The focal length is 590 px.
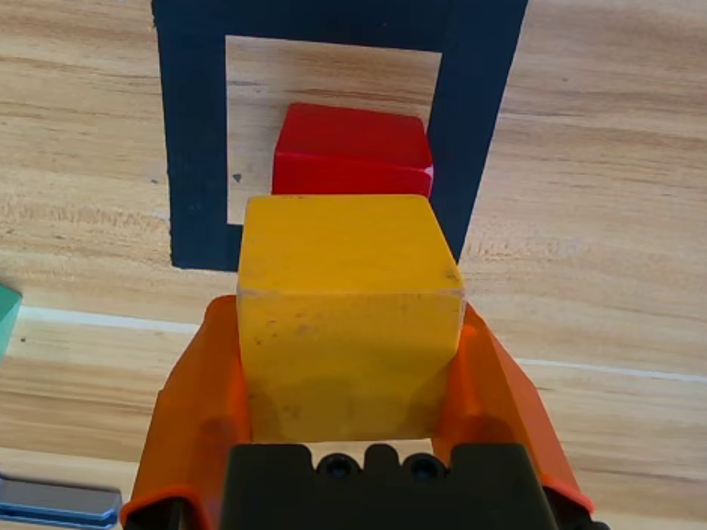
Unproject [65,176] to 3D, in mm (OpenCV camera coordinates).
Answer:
(-97, -30, 194)

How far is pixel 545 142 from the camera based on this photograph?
0.609 feet

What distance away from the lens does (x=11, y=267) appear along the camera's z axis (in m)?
0.214

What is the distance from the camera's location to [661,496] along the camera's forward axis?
28.1cm

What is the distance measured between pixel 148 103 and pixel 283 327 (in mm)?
106

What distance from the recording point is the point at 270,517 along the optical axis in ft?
0.218

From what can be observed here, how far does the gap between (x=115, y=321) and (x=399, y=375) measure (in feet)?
0.490

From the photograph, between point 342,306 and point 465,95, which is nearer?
point 342,306

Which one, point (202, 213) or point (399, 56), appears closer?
point (399, 56)

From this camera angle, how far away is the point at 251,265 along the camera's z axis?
0.366ft

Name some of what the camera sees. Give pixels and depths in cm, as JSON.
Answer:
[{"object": "red cube", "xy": [351, 149], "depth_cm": 15.2}, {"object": "yellow cube", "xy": [348, 307], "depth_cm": 11.0}]

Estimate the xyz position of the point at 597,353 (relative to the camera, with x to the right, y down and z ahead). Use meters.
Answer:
(0.094, 0.034, 0.232)

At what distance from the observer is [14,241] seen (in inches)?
8.18

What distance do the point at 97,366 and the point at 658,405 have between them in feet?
0.768

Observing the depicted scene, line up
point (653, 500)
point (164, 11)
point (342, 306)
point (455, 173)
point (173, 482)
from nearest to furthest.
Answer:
point (173, 482) < point (342, 306) < point (164, 11) < point (455, 173) < point (653, 500)

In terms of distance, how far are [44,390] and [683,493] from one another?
0.970ft

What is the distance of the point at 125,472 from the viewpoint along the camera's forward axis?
0.280 m

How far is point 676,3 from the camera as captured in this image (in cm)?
16.4
